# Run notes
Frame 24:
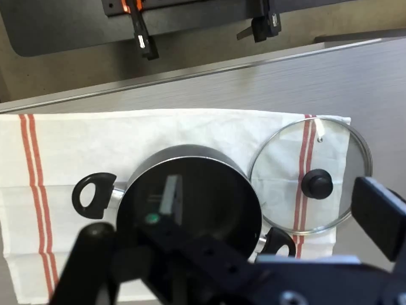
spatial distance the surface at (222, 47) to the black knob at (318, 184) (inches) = 35.4
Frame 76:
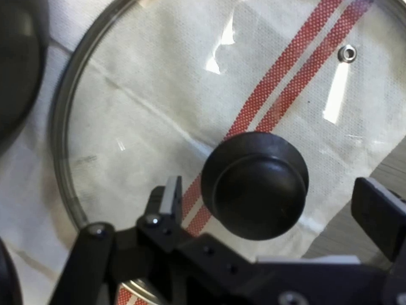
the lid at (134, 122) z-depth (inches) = 8.1
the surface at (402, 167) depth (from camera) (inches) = 7.9
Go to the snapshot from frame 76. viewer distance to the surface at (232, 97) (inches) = 7.7
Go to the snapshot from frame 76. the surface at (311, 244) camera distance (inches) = 8.7
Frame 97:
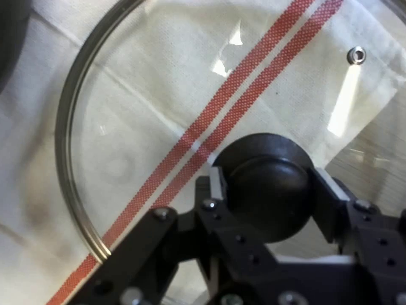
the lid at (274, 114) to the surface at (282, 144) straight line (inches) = 2.2
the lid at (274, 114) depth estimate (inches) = 8.4
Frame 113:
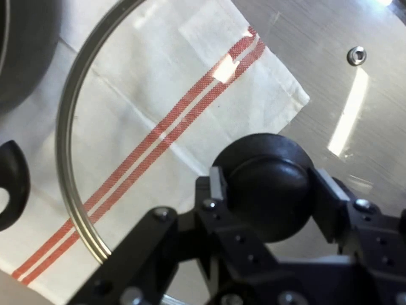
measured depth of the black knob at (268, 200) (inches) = 5.8
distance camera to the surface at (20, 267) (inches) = 15.0
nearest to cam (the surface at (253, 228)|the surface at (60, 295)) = surface at (253, 228)
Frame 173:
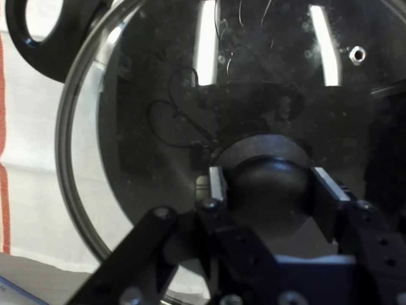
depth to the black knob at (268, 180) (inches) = 5.9
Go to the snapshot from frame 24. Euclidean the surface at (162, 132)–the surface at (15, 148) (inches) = 10.7
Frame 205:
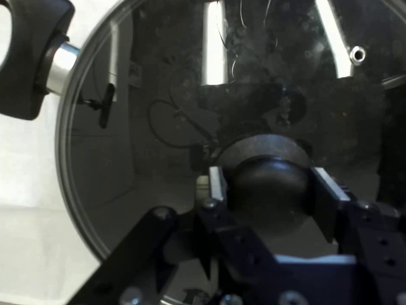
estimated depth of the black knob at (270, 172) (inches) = 6.0
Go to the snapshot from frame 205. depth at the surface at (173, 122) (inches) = 8.2
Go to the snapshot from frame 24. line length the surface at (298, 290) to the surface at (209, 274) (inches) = 0.9
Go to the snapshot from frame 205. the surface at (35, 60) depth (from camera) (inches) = 8.2
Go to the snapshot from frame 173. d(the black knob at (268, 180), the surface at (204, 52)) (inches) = 3.6
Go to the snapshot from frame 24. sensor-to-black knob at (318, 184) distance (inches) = 24.0
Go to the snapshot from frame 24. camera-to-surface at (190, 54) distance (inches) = 52.7
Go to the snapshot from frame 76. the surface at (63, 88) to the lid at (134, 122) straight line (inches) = 1.9
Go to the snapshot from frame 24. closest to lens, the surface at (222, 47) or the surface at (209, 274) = surface at (209, 274)
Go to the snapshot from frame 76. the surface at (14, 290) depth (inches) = 5.1
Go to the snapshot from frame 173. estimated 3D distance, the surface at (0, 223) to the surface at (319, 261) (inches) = 17.5
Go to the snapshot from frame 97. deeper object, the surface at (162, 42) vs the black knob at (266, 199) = surface at (162, 42)
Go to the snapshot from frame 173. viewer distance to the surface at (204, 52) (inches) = 7.5
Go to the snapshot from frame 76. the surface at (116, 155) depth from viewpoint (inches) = 8.4
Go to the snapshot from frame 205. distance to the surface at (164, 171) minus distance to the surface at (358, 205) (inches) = 3.6
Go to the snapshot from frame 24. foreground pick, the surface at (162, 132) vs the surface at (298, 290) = surface at (298, 290)
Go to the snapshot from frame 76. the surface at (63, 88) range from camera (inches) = 7.9
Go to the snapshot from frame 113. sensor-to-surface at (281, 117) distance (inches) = 12.3
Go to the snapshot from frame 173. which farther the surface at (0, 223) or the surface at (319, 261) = surface at (0, 223)
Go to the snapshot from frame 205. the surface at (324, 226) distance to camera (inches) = 5.7
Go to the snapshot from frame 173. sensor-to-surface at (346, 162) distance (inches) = 7.9
